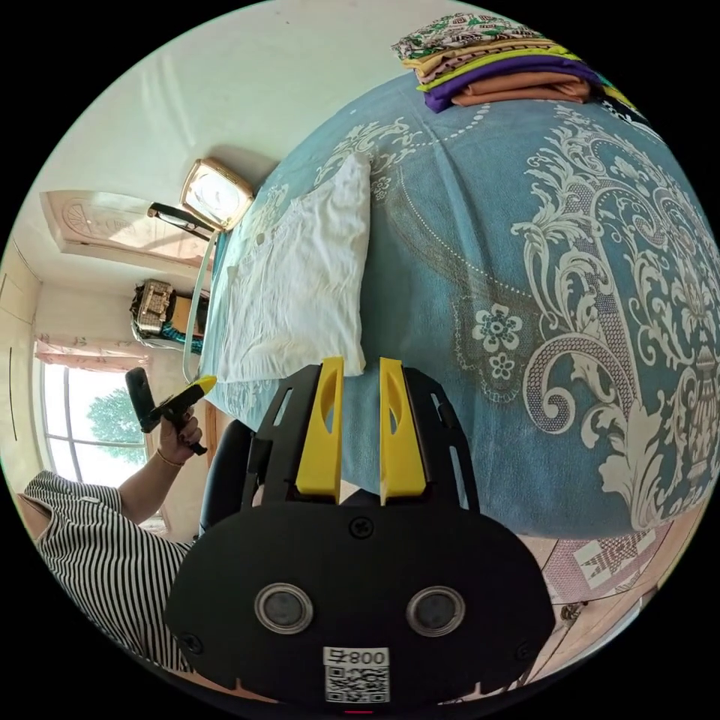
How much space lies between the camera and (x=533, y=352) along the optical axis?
0.114m

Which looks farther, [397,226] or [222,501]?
[222,501]

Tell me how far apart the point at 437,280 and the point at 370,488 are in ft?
0.661

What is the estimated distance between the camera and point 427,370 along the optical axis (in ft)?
0.536

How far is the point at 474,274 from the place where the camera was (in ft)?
0.478

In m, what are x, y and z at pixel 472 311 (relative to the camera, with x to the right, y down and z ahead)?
(0.086, -0.043, 0.146)

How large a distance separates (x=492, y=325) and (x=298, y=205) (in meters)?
0.431

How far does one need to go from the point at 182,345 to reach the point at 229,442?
216.0 centimetres

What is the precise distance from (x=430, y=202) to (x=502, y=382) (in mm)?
193

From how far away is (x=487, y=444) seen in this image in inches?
4.87

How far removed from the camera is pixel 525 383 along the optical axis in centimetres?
11.5

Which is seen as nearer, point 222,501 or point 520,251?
point 520,251

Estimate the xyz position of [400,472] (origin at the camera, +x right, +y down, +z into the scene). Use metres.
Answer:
(0.013, 0.036, 0.064)

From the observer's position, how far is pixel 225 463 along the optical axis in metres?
0.404

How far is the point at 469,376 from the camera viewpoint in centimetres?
14.2

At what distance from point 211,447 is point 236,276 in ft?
9.243

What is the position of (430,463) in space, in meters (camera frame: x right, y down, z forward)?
(0.024, 0.034, 0.066)

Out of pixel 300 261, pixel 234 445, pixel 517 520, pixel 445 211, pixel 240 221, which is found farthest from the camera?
pixel 240 221

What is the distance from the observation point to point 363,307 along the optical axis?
0.218 metres

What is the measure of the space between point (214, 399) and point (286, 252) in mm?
535

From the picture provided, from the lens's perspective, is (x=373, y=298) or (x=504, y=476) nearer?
(x=504, y=476)

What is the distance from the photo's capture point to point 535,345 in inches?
4.49

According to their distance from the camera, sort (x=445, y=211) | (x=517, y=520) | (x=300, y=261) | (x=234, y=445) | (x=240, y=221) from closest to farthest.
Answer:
(x=517, y=520), (x=445, y=211), (x=300, y=261), (x=234, y=445), (x=240, y=221)
